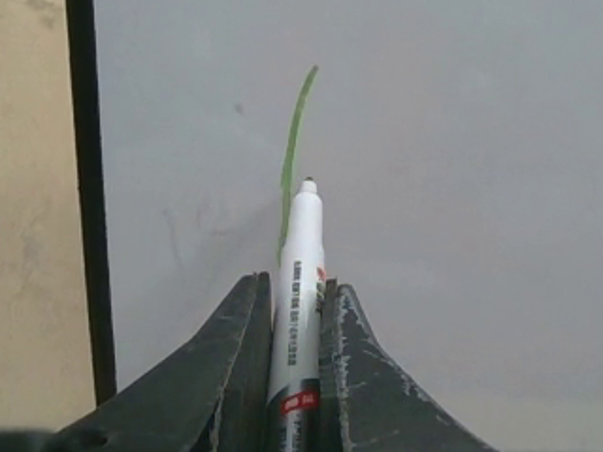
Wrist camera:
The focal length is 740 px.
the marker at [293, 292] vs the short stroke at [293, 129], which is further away The short stroke
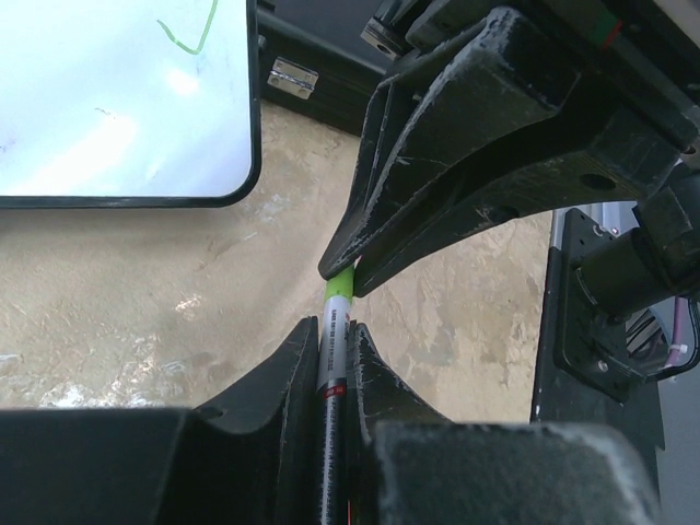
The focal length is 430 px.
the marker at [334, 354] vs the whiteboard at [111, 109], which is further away The whiteboard
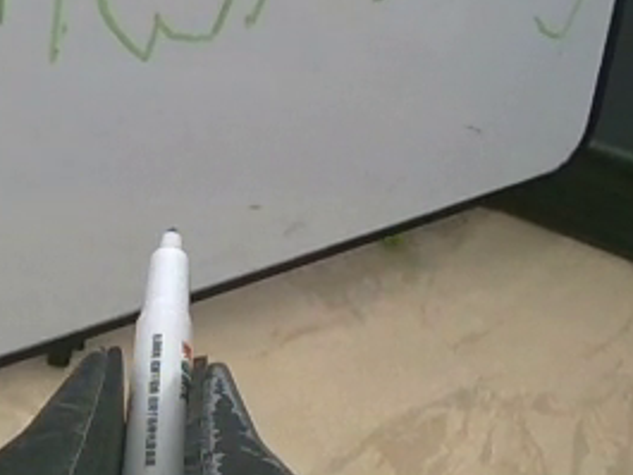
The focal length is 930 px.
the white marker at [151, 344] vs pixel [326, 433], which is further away Pixel [326, 433]
